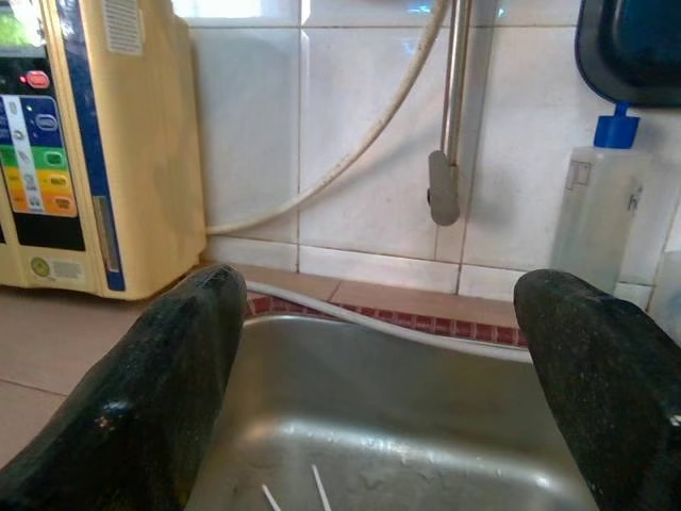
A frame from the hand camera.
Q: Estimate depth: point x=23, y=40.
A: 325 mm
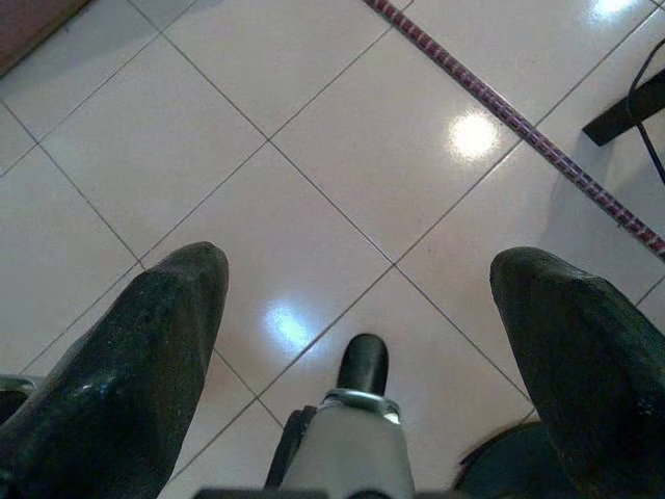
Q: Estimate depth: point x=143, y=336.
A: 61 mm
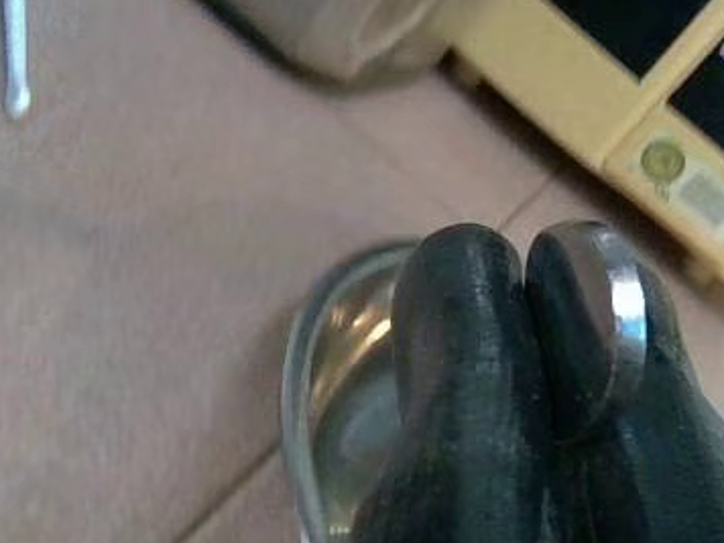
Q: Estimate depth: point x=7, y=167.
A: 192 mm
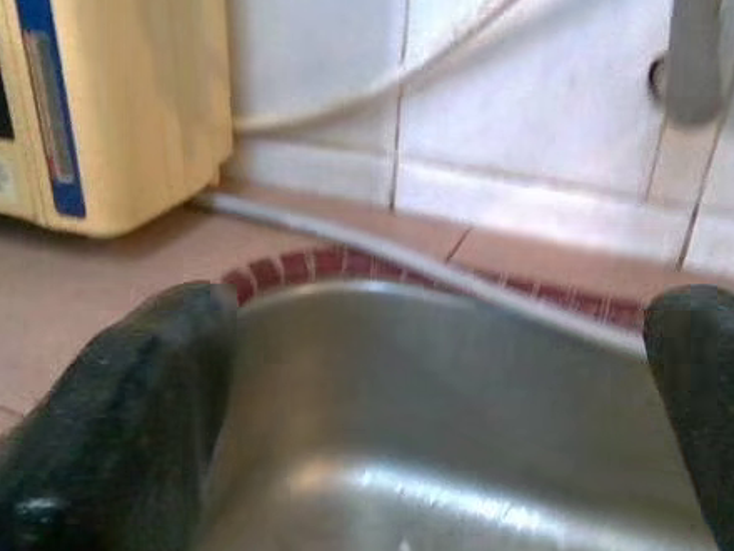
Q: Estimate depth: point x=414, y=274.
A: 374 mm
